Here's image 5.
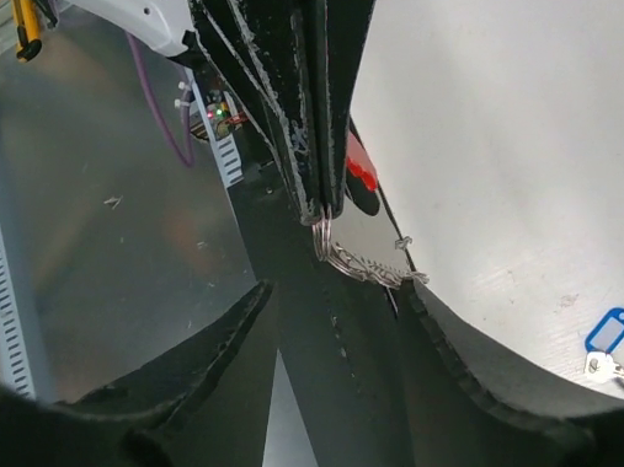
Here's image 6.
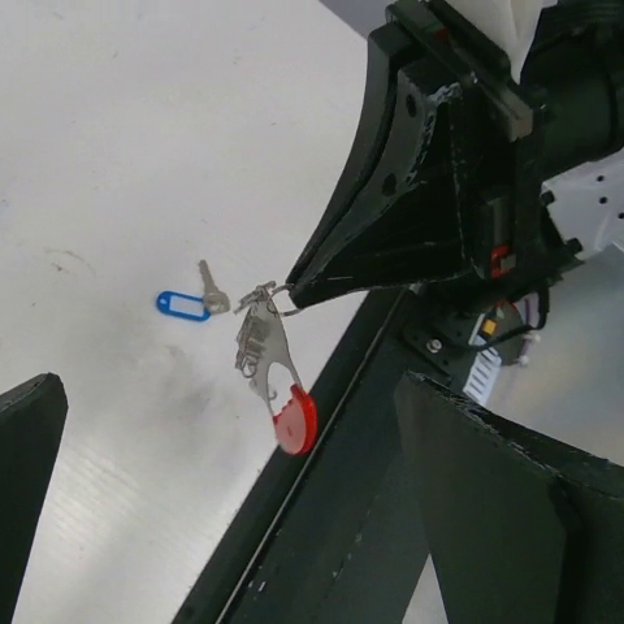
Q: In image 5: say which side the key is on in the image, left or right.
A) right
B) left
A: A) right
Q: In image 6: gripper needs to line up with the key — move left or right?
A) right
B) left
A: B) left
